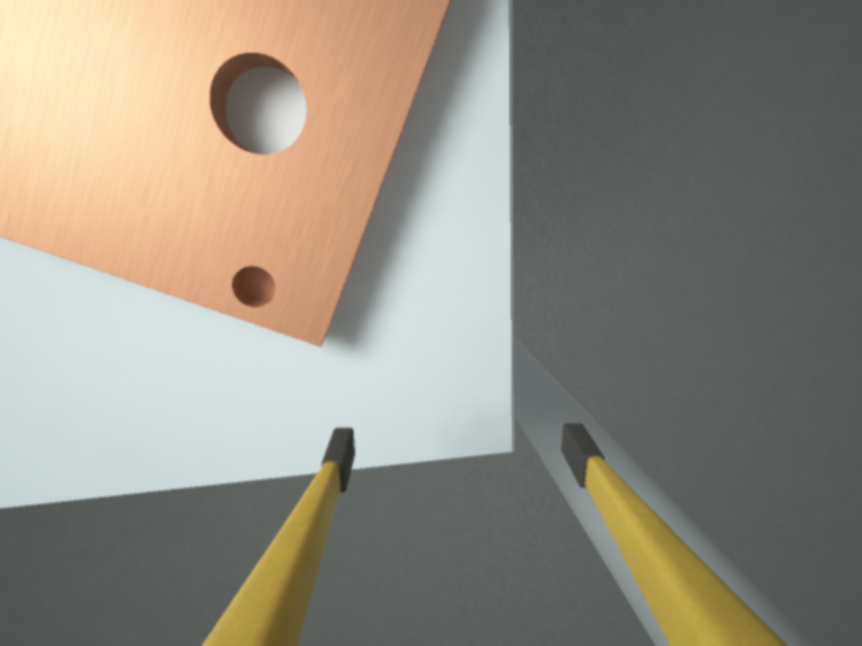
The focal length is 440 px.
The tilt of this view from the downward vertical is 17 deg.
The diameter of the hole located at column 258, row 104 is 3.3 cm.
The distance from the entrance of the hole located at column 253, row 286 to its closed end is 1.3 cm.
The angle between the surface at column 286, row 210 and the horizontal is 0 deg.
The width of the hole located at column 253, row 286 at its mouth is 1.6 cm.
